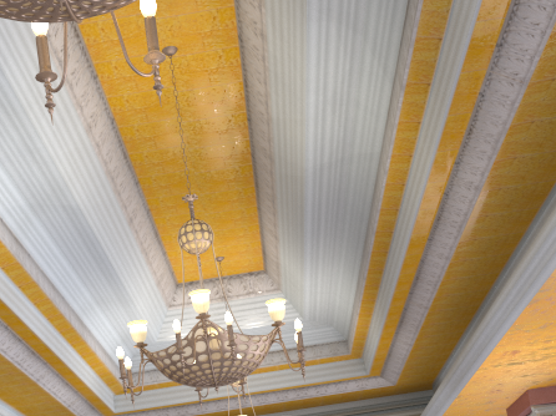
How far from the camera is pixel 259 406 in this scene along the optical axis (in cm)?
1178

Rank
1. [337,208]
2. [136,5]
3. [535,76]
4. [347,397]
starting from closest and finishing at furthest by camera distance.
[535,76] < [136,5] < [337,208] < [347,397]

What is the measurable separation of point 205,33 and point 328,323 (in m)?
5.26

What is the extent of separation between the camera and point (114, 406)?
11401 mm

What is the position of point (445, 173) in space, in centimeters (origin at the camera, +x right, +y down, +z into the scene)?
(96, -17, 639)

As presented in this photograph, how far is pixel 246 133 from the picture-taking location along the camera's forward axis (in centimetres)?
796

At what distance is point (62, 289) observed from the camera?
8525 millimetres

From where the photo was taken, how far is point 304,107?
6.62 metres

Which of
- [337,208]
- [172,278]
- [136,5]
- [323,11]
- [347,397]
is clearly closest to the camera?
[323,11]

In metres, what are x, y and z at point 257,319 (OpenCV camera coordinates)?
(-0.21, 1.14, 11.08)

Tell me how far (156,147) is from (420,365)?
14.2 feet

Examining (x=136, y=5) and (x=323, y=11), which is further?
(x=136, y=5)

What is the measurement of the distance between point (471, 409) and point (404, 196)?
13.6 feet

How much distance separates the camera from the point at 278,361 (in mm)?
11407

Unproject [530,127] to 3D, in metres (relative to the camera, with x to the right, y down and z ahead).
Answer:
(1.27, -0.38, 5.71)

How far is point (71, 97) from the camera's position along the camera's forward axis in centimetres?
661

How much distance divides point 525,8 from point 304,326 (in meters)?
6.94

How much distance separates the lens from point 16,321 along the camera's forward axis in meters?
7.75

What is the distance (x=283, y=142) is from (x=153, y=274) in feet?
9.67

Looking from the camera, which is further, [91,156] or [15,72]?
[91,156]

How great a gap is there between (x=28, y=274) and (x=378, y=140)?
2.60m

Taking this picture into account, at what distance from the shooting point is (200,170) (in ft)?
27.6
